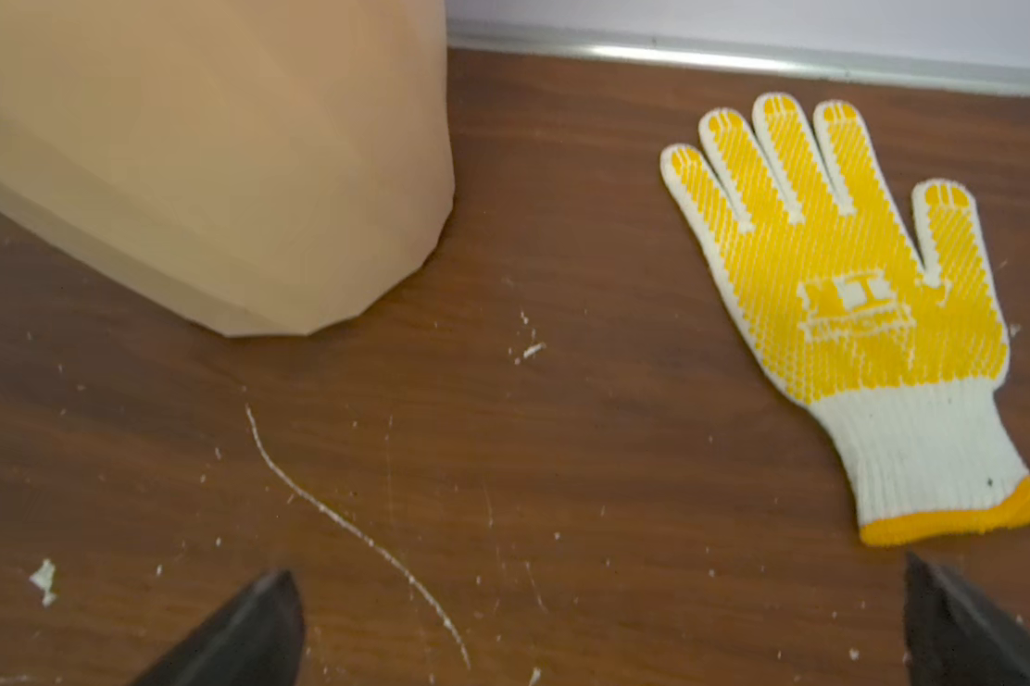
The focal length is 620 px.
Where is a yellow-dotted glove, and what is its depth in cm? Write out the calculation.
Position in the image: (873, 330)
Edges: (772, 94), (987, 530)
Size in the image = sqrt((987 - 772)**2 + (530 - 94)**2) = 486 px
Real size ~ 22.5 cm
Depth = focal length * real size / size in the image = 620 * 22.5 / 486 = 28.7 cm
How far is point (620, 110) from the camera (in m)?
0.37
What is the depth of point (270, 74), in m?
0.18
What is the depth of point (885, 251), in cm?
30.3
